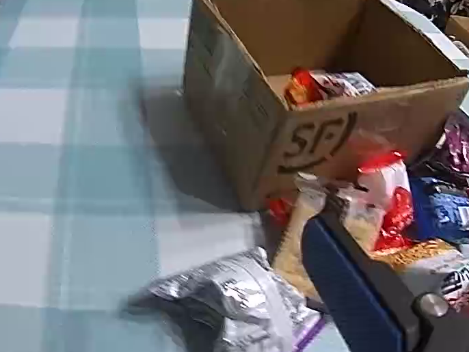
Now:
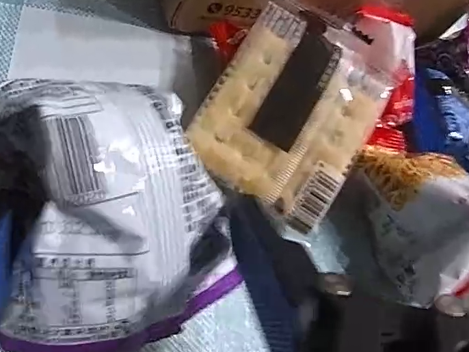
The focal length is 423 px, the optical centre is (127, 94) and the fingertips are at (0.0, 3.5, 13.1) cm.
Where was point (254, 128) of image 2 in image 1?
[304, 263]
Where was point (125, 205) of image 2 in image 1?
[260, 308]
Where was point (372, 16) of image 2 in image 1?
[367, 170]
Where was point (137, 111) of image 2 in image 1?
[250, 266]
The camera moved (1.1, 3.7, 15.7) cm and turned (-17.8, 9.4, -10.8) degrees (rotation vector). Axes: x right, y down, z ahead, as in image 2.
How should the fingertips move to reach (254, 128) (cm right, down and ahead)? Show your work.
Same point in image 1: (304, 263)
Lens distortion: too large to triangulate
Depth by eye ~ 17.4 cm
Right of the camera ~ 5.4 cm
Down from the camera ~ 1.4 cm
Offset = (right, down, depth) - fingertips = (5.4, 1.4, 17.4) - (0.0, 3.5, 13.1) = (5.4, -2.1, 4.3) cm
Between the fingers? no
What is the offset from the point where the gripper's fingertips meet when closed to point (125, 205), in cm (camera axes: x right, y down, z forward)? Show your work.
Same point in image 1: (260, 308)
Lens distortion: too large to triangulate
Depth by eye ~ 10.7 cm
Right of the camera = (x - centre x) * depth / focal length = (125 - 127) * 10.7 / 423 = -0.1 cm
Down from the camera = (y - centre y) * depth / focal length = (205 - 94) * 10.7 / 423 = 2.8 cm
Offset = (right, down, depth) - fingertips = (-0.1, 2.8, 10.7) - (0.0, 3.5, 13.1) = (-0.1, -0.7, -2.4) cm
Between the fingers? maybe
